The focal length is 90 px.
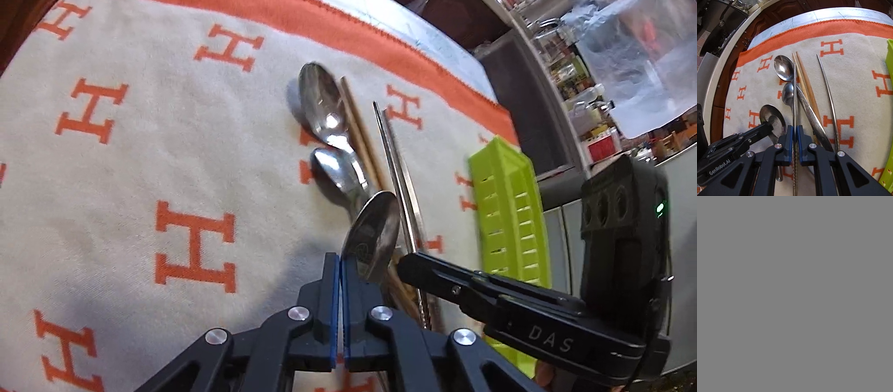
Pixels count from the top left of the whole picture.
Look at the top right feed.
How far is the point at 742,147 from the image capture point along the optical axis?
0.287ft

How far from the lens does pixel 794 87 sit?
0.145 meters

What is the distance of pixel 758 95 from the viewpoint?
205 mm

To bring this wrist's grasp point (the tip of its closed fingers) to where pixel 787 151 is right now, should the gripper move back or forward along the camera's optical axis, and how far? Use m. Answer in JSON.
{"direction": "back", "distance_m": 0.056}

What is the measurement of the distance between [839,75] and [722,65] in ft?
1.485

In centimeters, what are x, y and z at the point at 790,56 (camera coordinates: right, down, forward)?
(-0.9, -9.1, 18.9)

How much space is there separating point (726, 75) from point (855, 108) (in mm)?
487

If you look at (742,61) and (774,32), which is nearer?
(774,32)

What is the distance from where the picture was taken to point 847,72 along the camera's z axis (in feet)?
0.409

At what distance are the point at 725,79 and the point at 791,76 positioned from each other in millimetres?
369

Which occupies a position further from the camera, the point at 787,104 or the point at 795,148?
the point at 787,104

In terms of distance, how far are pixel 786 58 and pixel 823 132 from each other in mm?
147

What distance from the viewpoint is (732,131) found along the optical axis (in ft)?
0.756

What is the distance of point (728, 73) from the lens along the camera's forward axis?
1.150 feet

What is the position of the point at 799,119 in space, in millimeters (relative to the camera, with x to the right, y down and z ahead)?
(8, 33, 142)

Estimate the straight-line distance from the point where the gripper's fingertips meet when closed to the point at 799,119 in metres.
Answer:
0.019

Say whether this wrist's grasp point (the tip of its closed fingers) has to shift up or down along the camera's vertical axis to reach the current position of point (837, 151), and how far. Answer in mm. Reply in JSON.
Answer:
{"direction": "down", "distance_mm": 27}

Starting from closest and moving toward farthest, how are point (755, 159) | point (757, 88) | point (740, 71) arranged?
1. point (755, 159)
2. point (757, 88)
3. point (740, 71)

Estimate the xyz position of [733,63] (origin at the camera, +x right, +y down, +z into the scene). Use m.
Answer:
(-0.311, -0.182, 0.367)

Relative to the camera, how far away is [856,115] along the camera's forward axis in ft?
0.342

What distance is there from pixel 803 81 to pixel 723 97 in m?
0.390

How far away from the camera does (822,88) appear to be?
13.8 cm

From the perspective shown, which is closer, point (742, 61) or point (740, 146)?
point (740, 146)

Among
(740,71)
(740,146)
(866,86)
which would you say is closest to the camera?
(740,146)

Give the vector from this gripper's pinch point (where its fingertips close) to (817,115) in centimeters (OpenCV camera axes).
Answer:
(3.2, -2.0, 0.1)

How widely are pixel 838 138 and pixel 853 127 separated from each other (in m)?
0.027

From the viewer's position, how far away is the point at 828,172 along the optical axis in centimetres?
4.3
